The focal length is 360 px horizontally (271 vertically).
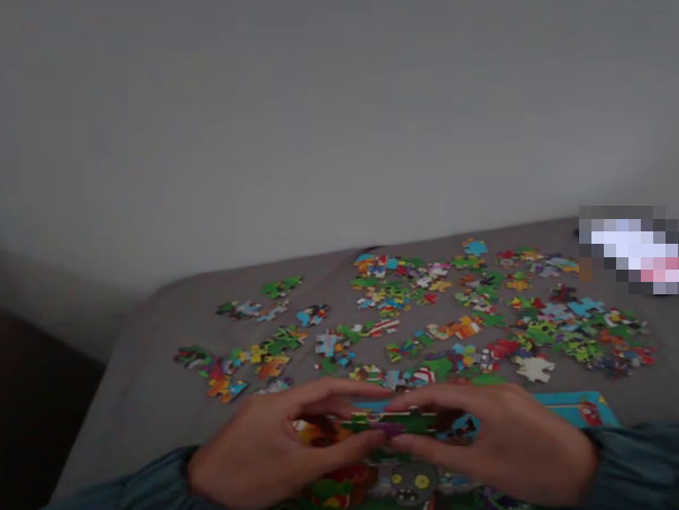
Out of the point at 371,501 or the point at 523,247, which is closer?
the point at 371,501

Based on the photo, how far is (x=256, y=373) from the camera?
33.7 cm

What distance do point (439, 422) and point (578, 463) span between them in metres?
0.08

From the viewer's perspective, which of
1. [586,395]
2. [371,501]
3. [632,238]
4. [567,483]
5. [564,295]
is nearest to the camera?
[567,483]

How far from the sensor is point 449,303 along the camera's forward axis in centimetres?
38.0

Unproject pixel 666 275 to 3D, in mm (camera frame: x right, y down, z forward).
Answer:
(377, 26, 371)

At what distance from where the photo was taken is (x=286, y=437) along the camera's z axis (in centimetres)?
18.6

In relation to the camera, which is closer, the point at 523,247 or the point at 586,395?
the point at 586,395

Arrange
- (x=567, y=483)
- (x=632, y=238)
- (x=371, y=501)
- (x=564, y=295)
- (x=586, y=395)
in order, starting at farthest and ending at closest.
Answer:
(x=632, y=238) > (x=564, y=295) > (x=586, y=395) > (x=371, y=501) > (x=567, y=483)

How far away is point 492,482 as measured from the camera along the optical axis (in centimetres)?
15.6

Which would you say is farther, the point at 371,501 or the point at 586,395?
the point at 586,395

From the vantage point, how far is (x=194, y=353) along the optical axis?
371 millimetres

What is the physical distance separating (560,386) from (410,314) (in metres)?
0.17

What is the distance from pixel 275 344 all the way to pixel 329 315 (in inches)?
2.76

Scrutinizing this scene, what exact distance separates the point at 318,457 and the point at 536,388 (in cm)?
20.3

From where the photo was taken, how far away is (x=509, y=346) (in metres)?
0.31

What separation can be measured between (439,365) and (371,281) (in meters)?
0.17

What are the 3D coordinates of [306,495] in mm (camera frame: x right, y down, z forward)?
(-26, 228, 223)

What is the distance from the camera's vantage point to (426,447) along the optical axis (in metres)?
0.19

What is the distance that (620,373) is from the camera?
26.4 cm

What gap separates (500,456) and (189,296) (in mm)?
407

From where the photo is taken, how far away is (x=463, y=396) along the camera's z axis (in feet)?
0.59

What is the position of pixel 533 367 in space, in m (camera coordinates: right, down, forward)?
(0.175, 0.133, 0.287)
